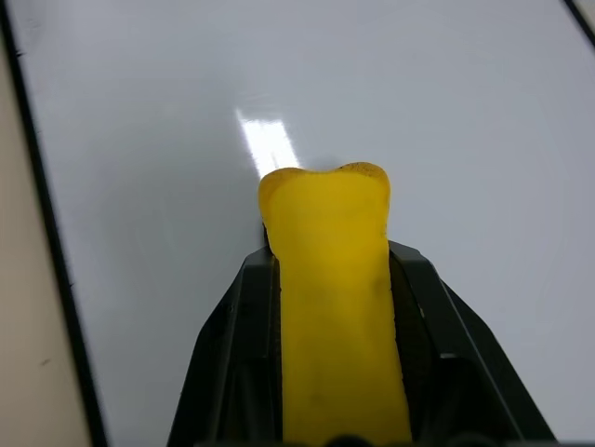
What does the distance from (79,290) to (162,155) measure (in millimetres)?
47

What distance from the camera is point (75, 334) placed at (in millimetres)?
105

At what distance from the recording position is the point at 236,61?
125mm

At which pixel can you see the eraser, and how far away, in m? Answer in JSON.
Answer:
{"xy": [333, 269], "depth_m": 0.082}

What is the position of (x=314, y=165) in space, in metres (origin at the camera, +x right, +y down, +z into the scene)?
(0.007, -0.019, 0.118)

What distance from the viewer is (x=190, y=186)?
0.114m

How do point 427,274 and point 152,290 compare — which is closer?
point 427,274

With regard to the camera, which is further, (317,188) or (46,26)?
(46,26)

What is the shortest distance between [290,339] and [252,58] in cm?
9.5

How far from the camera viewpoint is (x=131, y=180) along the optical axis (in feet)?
0.371

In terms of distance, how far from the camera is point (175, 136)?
0.118m

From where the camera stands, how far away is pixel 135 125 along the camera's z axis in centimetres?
11.8

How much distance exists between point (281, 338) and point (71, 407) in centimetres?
6.7

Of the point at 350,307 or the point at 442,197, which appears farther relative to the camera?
the point at 442,197

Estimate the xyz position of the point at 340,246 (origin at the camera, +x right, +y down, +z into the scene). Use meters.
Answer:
(0.011, 0.005, 0.085)

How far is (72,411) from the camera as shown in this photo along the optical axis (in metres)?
0.098

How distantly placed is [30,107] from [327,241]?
106 millimetres

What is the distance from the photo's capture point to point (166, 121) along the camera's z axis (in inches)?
4.68
